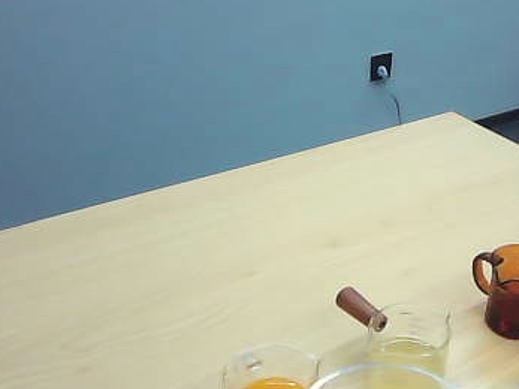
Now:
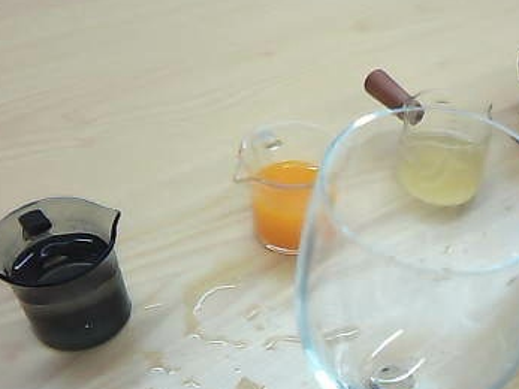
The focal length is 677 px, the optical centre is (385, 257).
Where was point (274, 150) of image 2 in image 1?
[255, 369]
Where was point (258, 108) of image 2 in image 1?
[240, 325]
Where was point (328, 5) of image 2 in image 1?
[303, 225]
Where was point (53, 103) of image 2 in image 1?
[52, 334]
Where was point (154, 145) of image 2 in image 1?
[145, 368]
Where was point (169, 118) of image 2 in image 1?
[159, 341]
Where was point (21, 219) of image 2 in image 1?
out of view
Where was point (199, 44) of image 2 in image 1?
[188, 269]
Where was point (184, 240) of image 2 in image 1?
out of view
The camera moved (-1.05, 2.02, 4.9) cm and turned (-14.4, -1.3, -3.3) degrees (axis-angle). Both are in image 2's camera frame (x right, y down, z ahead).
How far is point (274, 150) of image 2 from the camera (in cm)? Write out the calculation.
Match in image 1: (255, 369)
Lens distortion: small
Corrected for the turn = (255, 369) rotated by (14.4, 1.3, 3.3) degrees = (271, 191)
Disparity in y = 191 - 150 = 41 px
Pixels from centre = 191 - 257 = -66 px
Depth = (focal length × move down - pixels from centre × move ahead) / disparity = (677 × 2.02 - (-66) × 4.9) / 41 = (1367.54 - (-323.4)) / 41 = 1690.94 / 41 = 41.2 cm
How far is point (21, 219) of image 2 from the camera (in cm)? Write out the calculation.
Match in image 1: out of view, so can't triangulate
Depth by eye ≈ 34.6 cm
